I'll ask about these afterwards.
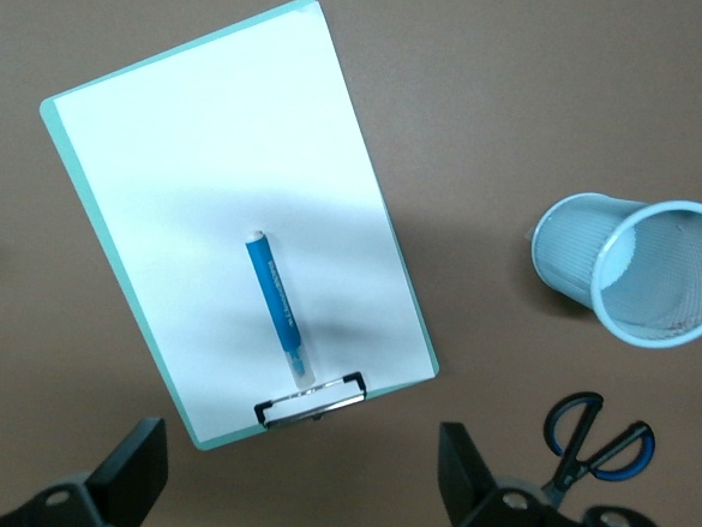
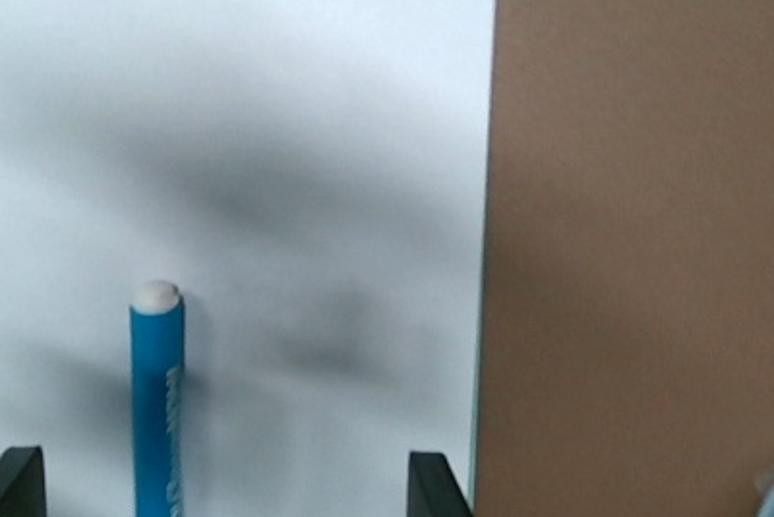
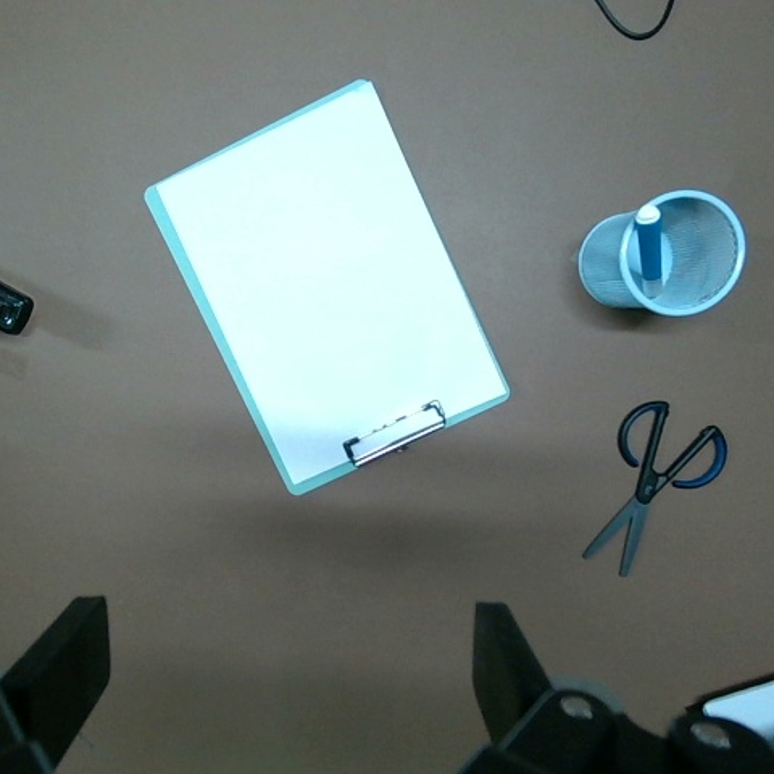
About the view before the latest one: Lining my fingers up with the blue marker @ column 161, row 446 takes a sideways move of 0.026 m to the left.
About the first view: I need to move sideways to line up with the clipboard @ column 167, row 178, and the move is 0.118 m to the left.
